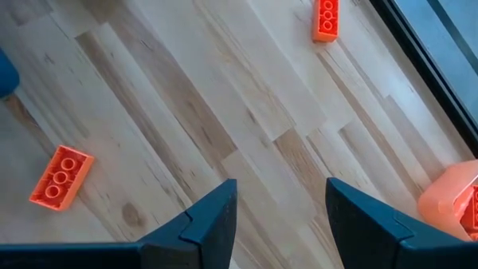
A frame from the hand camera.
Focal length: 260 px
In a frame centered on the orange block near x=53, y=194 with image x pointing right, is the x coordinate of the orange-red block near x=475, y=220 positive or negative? positive
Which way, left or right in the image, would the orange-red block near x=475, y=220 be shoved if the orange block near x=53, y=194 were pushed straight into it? right
